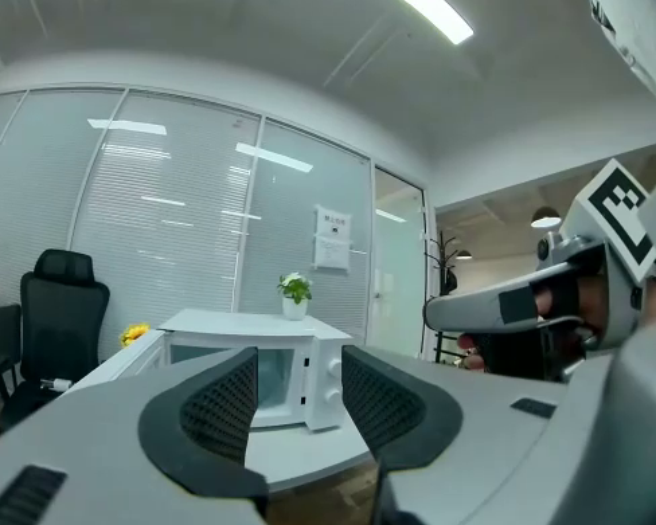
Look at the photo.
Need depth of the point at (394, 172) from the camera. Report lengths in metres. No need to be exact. 2.2
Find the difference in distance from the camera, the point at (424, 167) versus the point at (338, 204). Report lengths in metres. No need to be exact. 0.8
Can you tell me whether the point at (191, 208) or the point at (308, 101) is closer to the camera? point at (191, 208)
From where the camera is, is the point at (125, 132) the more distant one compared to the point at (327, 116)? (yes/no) no
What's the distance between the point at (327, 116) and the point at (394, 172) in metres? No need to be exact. 1.0
